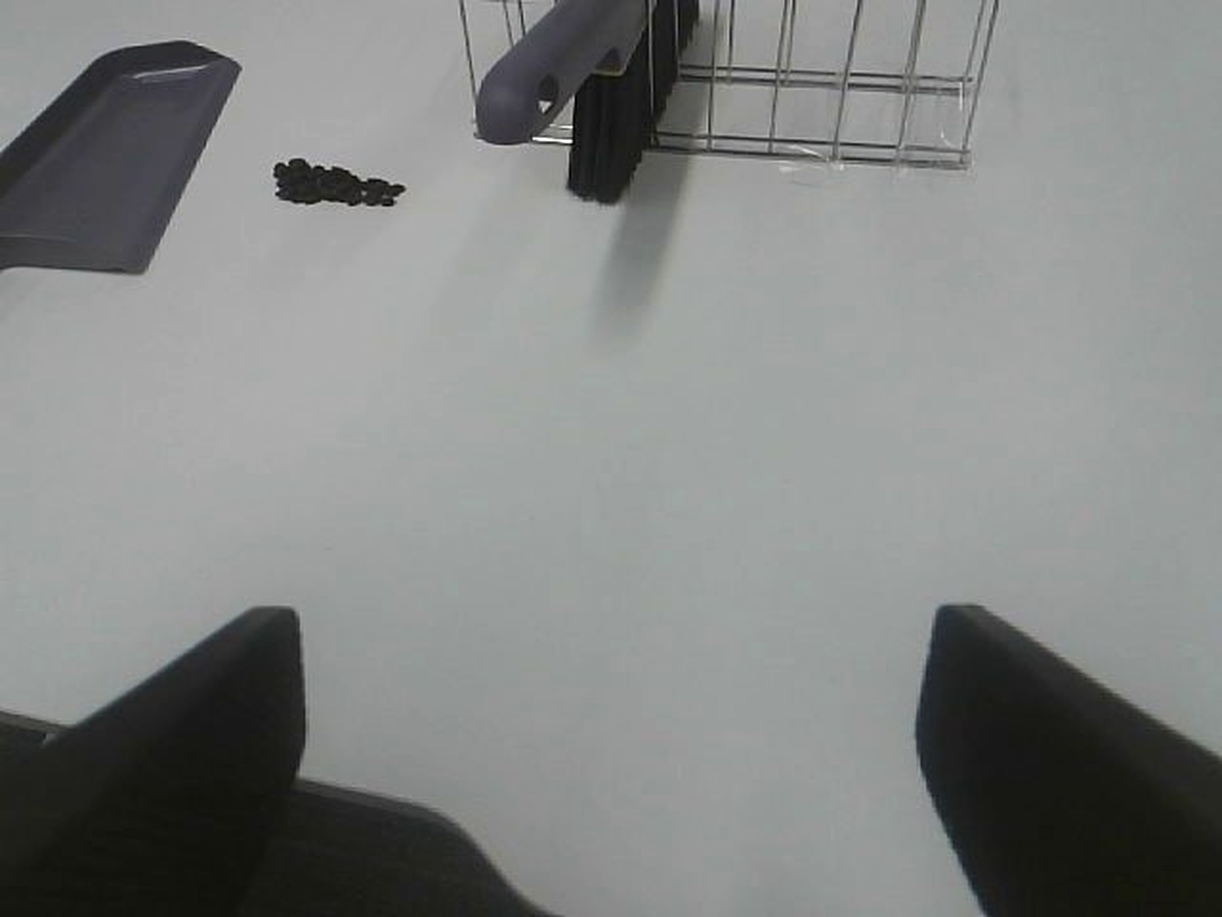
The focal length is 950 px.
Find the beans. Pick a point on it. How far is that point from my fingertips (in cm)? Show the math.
Where the fingertips would meet: at (613, 673), depth ~ 12.0 cm
Beans: at (338, 186), depth ~ 57.1 cm
Ahead = object depth - fingertip depth = 57.1 - 12.0 = 45.1 cm
Right of the fingertips ~ -16.3 cm
Down from the fingertips ~ -17.4 cm
Straight-line distance = sqrt(ahead**2 + right**2 + down**2) = sqrt(45.1**2 + (-16.3)**2 + (-17.4)**2) = 51.0 cm
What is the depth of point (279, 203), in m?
0.565
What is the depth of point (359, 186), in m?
0.571
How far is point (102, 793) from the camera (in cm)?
7.6
